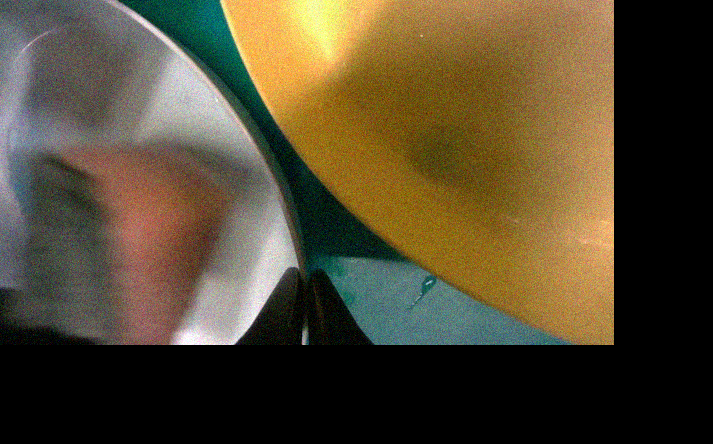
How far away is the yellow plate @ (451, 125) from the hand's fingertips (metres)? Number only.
0.063
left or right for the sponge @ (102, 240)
left
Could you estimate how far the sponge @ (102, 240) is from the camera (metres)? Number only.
0.133
